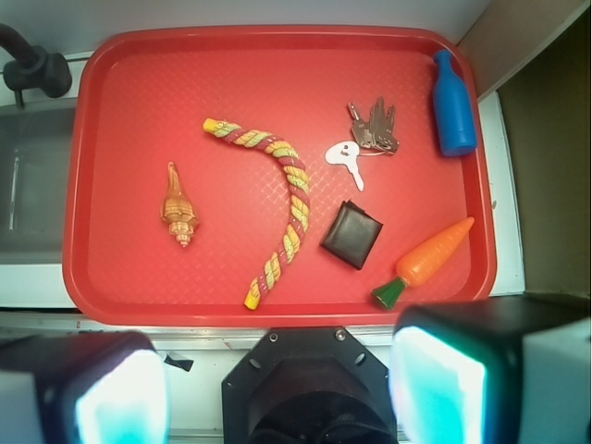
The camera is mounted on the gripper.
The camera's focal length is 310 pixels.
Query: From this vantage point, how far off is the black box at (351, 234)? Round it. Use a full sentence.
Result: The black box at (351, 234) lies at roughly 11 inches from the camera.
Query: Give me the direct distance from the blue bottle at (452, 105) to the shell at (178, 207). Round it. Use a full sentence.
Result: The distance from the blue bottle at (452, 105) to the shell at (178, 207) is 11 inches.
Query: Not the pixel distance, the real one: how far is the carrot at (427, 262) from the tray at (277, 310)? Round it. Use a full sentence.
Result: Measured in 3D, the distance from the carrot at (427, 262) to the tray at (277, 310) is 6 inches.
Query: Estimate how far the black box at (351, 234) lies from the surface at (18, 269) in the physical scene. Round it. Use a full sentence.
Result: The Euclidean distance from the surface at (18, 269) to the black box at (351, 234) measures 13 inches.
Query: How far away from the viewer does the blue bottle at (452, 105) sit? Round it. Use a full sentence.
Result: The camera is separated from the blue bottle at (452, 105) by 12 inches.
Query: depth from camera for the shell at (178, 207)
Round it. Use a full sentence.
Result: The shell at (178, 207) has a depth from the camera of 11 inches.
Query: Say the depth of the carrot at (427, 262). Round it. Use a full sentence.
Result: As far as I can tell, the carrot at (427, 262) is 11 inches from the camera.
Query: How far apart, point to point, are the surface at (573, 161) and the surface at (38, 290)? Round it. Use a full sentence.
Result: Taking depth into account, the surface at (573, 161) and the surface at (38, 290) are 21 inches apart.
